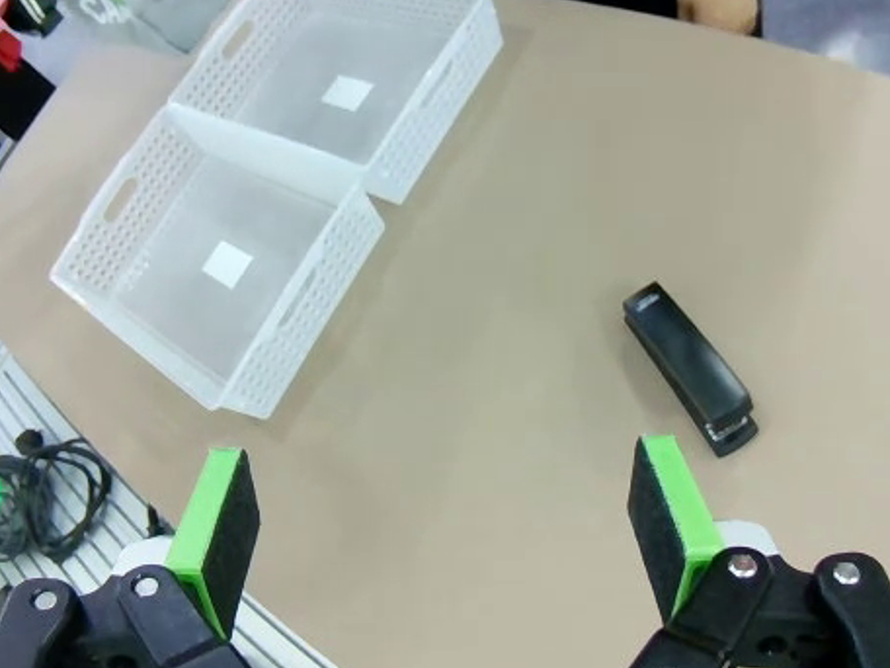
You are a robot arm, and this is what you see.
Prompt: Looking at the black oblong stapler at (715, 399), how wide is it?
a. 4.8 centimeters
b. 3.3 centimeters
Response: b.

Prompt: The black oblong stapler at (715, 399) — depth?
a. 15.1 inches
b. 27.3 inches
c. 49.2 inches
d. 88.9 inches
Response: a.

